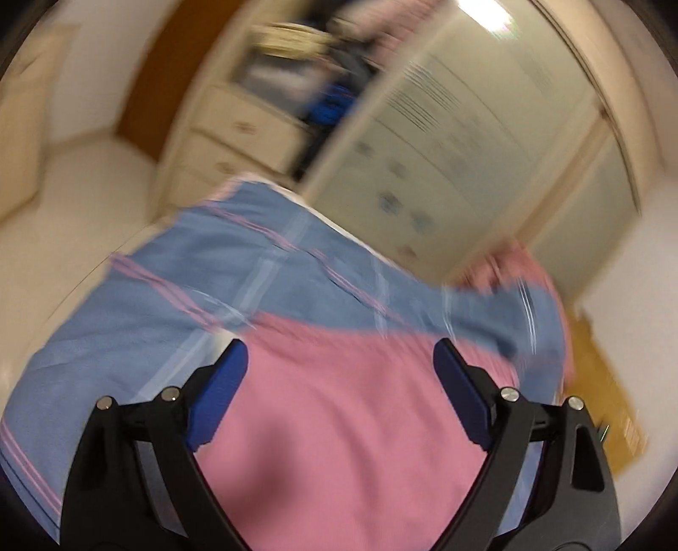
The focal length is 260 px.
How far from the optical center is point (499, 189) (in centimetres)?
91.7

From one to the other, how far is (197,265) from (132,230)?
33.18 inches

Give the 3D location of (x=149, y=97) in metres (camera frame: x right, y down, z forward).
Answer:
(-1.208, -1.098, 1.046)

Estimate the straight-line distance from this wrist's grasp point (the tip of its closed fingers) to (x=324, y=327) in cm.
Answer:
37.8

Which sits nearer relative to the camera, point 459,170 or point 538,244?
point 459,170

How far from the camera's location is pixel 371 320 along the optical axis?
63.2 centimetres

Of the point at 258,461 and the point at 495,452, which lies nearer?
the point at 495,452

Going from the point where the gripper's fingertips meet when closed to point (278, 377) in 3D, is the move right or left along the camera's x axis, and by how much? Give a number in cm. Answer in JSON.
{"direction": "left", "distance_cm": 6.8}

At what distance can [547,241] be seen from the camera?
103.7cm

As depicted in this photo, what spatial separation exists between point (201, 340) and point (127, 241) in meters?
0.912

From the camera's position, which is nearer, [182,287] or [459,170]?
[182,287]

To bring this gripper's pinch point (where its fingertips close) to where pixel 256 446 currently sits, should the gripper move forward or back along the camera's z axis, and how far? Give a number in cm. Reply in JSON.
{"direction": "forward", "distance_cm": 7.3}

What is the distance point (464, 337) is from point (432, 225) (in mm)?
474

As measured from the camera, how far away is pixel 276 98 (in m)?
0.828

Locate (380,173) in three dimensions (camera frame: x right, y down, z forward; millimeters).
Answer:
(154, -360, 915)

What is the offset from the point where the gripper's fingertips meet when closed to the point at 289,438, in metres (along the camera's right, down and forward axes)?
(-0.050, 0.138, 0.093)

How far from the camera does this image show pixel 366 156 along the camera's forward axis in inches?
34.70

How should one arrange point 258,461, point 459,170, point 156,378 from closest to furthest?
point 258,461 < point 156,378 < point 459,170

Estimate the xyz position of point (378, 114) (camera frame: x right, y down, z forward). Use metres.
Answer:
(0.138, -0.547, 0.797)

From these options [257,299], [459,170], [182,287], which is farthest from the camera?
[459,170]

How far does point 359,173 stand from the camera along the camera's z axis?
918mm

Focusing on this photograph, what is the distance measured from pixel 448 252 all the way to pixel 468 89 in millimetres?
707

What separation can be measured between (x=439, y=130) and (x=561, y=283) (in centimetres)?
123.9

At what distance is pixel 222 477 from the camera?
166mm

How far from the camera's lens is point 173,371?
0.249 m

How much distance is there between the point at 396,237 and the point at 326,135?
0.494 metres

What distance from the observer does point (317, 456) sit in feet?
0.723
